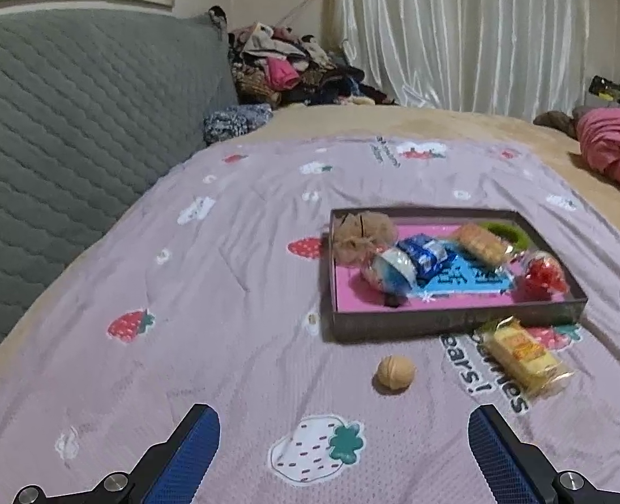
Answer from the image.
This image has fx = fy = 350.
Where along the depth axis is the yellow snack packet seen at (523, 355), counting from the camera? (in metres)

around 0.261 metres

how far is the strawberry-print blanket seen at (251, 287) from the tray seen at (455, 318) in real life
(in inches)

around 9.3 inches

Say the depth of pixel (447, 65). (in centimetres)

around 222.2 centimetres

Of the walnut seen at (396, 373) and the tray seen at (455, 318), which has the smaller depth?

the walnut

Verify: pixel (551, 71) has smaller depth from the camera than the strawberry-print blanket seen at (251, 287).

no

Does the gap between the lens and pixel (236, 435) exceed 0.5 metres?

no

